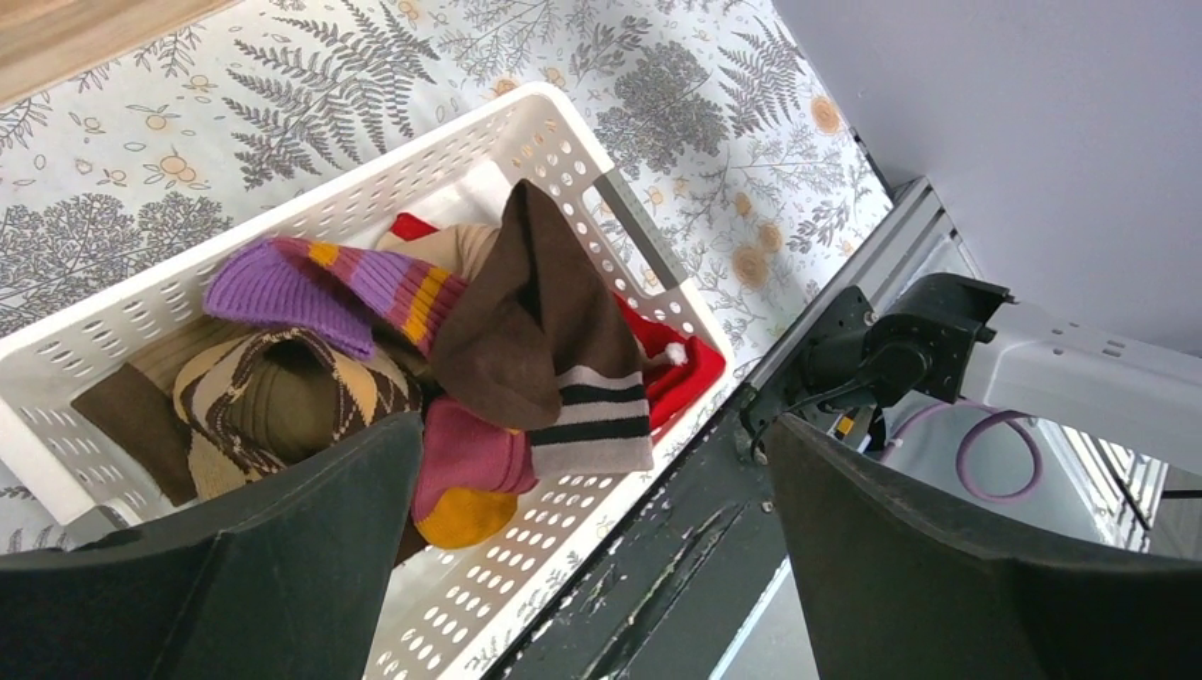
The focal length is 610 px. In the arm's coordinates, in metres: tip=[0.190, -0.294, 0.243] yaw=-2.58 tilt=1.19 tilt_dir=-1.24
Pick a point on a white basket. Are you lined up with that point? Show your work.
White basket: pixel (469, 594)
Going straight down, the gripper lands at: (389, 469)
Offset right in the picture: about 0.037 m
Offset up in the picture: about -0.065 m
Picture right, in the arm's axes = (cos(yaw), sin(yaw)) = (cos(-2.58), sin(-2.58)) = (-0.846, -0.533)
Picture up, in the arm's axes = (-sin(yaw), cos(yaw)) = (0.533, -0.846)
Move = offset right * picture right + offset up * picture up = 0.037 * (-0.846, -0.533) + (-0.065) * (0.533, -0.846) = (-0.066, 0.035) m
Goal = tip + move = (0.190, -0.294) + (-0.066, 0.035) = (0.124, -0.259) m
Length of the move = sqrt((-0.066)^2 + 0.035^2) = 0.075 m
Lined up (within 0.02 m)? 0.075 >= 0.02, so no
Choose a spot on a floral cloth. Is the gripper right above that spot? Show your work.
Floral cloth: pixel (201, 128)
Going straight down, the gripper lands at: (389, 469)
Offset right in the picture: about -0.118 m
Offset up in the picture: about 0.177 m
Picture right, in the arm's axes = (cos(yaw), sin(yaw)) = (cos(-2.58), sin(-2.58)) = (-0.846, -0.533)
Picture up, in the arm's axes = (-sin(yaw), cos(yaw)) = (0.533, -0.846)
Move = offset right * picture right + offset up * picture up = -0.118 * (-0.846, -0.533) + 0.177 * (0.533, -0.846) = (0.194, -0.087) m
Goal = tip + move = (0.190, -0.294) + (0.194, -0.087) = (0.384, -0.381) m
Length of the move = sqrt(0.194^2 + (-0.087)^2) = 0.213 m
Lined up (within 0.02 m)? 0.213 >= 0.02, so no
